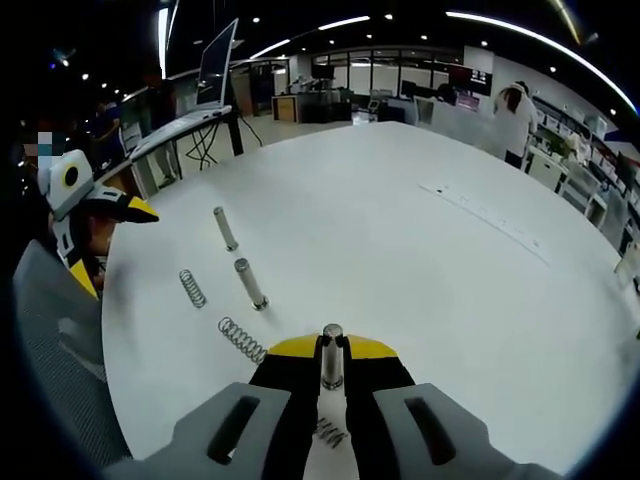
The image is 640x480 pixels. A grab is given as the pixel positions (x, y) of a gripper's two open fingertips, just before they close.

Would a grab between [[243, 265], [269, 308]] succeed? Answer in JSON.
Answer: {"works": true}

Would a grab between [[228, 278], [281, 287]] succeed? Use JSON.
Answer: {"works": true}

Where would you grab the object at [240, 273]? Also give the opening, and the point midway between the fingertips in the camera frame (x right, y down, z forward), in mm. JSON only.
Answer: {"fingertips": [[234, 293], [268, 277]], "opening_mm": 34, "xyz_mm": [-67, 36, 174]}

